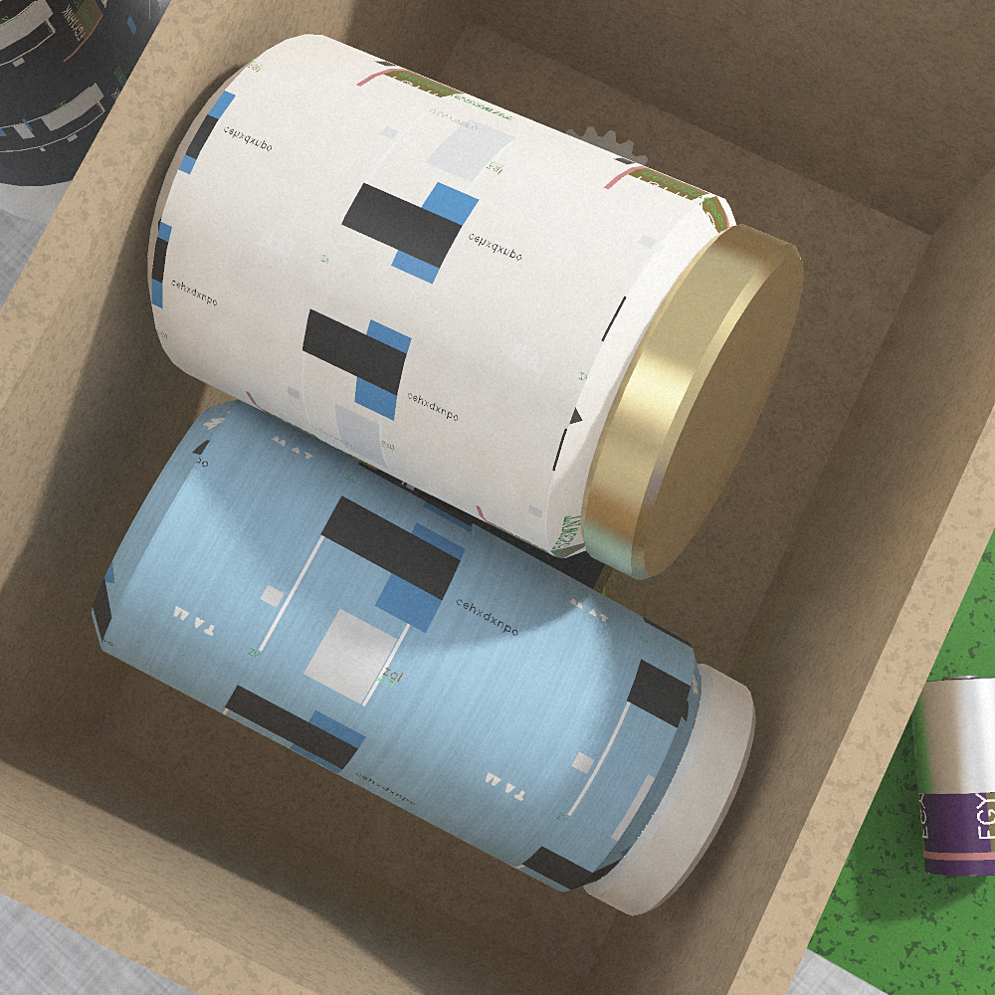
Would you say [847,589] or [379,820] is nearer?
[847,589]

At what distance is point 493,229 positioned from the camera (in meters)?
0.314

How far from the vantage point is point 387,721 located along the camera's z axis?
35.2cm

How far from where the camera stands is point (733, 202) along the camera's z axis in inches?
21.70

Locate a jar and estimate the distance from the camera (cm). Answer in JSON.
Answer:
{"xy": [470, 300], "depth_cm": 31.2}

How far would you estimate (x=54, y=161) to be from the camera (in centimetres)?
49.5

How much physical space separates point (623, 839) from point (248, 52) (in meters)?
0.198

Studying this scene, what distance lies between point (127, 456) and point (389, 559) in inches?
3.86

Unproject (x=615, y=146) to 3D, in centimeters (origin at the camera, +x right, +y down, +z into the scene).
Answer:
(4.1, -12.0, 54.2)

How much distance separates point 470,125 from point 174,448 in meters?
0.164

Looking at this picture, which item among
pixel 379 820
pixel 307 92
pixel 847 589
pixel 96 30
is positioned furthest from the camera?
pixel 379 820

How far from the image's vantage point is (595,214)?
1.029ft

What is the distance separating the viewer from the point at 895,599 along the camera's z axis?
32.3 cm

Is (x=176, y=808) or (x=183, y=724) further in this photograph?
(x=183, y=724)

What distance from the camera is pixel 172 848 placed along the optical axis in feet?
1.258

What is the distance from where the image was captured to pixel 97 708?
508 millimetres

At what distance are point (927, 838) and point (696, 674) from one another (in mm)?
170

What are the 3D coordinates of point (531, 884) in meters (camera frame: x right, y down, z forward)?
(0.011, 0.127, 0.517)
